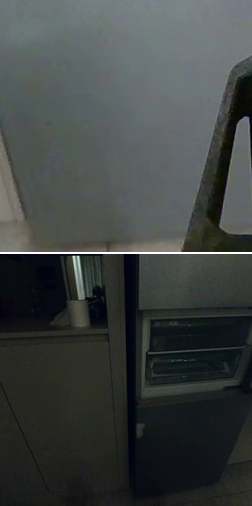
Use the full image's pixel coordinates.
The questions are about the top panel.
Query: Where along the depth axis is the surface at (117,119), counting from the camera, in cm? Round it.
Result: Roughly 91 cm.
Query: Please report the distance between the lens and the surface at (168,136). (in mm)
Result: Roughly 949 mm.
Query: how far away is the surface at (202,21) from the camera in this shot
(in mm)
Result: Roughly 763 mm.
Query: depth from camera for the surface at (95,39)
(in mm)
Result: Roughly 783 mm.
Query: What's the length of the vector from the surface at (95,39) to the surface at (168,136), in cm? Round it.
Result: Roughly 25 cm.
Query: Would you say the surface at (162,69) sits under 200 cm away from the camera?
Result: Yes.
